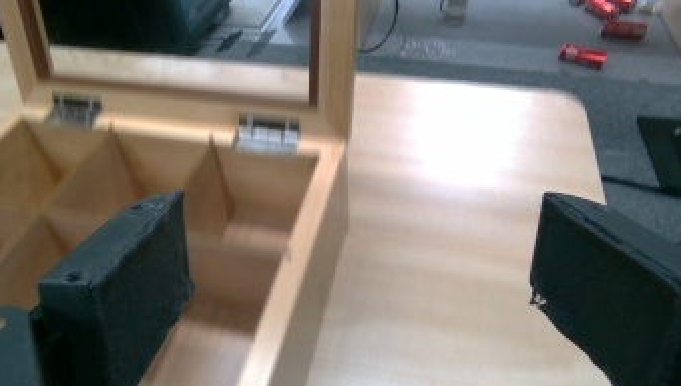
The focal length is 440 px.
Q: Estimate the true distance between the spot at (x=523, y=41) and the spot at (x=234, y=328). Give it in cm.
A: Approximately 179.7 centimetres.
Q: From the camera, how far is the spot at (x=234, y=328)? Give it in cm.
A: Approximately 25.4 centimetres.
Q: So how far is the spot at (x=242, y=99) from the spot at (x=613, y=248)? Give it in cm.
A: Approximately 21.5 centimetres.
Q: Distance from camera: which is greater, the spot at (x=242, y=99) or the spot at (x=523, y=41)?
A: The spot at (x=523, y=41).
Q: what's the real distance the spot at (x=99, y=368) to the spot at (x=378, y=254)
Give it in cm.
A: Approximately 23.1 centimetres.
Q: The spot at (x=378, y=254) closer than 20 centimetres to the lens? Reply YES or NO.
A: NO.
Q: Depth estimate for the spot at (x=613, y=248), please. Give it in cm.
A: Approximately 7.2 centimetres.
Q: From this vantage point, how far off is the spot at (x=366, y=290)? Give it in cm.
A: Approximately 26.9 centimetres.
